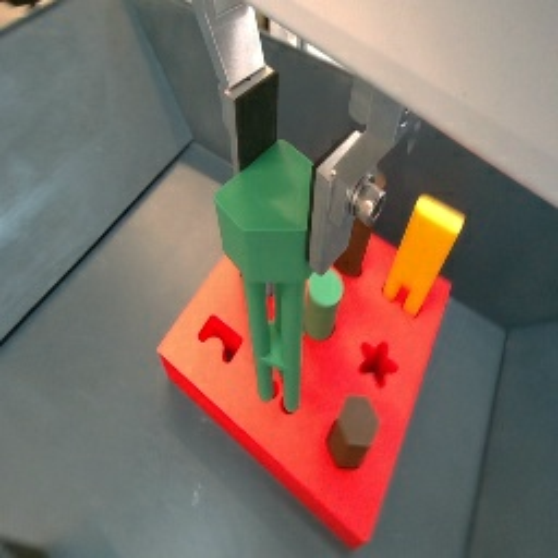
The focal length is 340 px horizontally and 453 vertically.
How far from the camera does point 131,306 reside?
1.362 feet

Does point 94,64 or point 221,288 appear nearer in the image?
point 221,288

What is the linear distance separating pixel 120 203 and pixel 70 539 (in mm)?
311

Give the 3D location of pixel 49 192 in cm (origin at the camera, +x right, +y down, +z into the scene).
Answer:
(-28.2, -8.1, 42.5)

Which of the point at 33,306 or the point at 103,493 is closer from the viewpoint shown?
the point at 103,493

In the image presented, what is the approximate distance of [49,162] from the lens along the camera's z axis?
427 mm

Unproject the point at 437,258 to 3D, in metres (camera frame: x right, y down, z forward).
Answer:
(0.150, -0.014, 0.308)

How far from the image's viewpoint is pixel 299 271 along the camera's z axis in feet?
0.489

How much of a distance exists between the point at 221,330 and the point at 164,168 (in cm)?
26.1

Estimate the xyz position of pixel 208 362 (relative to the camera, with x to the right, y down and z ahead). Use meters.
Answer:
(-0.063, 0.062, 0.332)

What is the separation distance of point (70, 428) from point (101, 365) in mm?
56

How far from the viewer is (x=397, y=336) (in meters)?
0.351

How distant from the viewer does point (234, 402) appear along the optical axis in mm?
315

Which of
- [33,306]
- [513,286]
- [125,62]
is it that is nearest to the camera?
[513,286]

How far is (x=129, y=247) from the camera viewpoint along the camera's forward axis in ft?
1.496

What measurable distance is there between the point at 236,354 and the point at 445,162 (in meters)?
0.273

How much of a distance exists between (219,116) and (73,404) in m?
0.339

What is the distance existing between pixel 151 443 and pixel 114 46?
418mm

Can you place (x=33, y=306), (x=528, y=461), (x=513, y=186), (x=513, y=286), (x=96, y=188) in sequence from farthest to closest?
(x=96, y=188) → (x=33, y=306) → (x=513, y=286) → (x=513, y=186) → (x=528, y=461)

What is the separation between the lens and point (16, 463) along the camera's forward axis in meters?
0.333

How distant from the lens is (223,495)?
326mm

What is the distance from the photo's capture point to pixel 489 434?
0.354 m

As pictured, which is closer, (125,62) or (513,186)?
(513,186)
